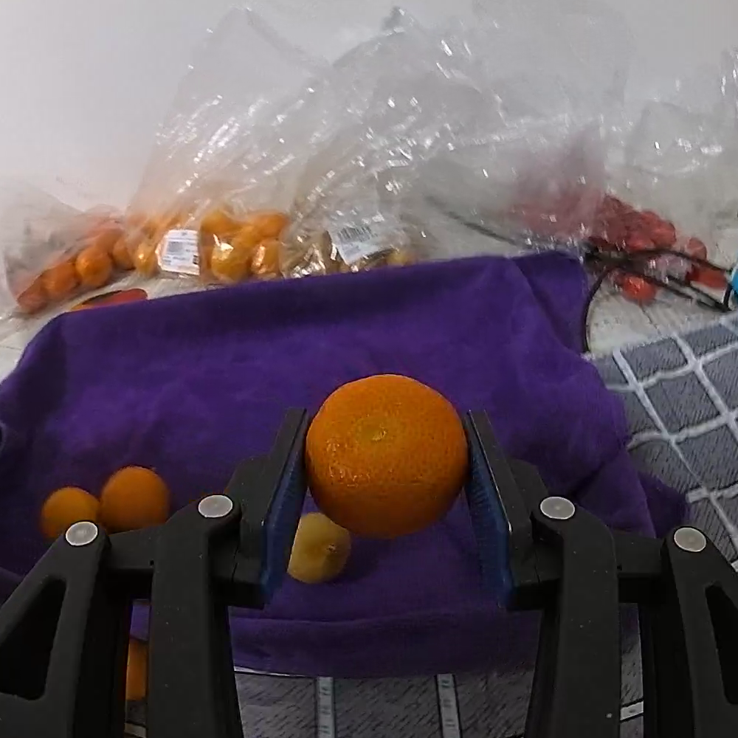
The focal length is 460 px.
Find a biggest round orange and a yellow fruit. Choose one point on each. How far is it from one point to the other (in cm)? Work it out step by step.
Biggest round orange: at (384, 447), depth: about 9.2 cm
Yellow fruit: at (318, 557), depth: about 14.1 cm
Difference across the image: about 6.3 cm
Depth difference = 14.1 - 9.2 = 4.9 cm
Distance = sqrt(difference across the image^2 + depth difference^2) = sqrt(6.3^2 + 4.9^2) = 8.0 cm
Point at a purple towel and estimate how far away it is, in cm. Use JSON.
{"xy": [183, 387], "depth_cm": 25.1}
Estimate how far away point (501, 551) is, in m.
0.068
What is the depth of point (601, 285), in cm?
29.7
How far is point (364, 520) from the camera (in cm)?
9.1
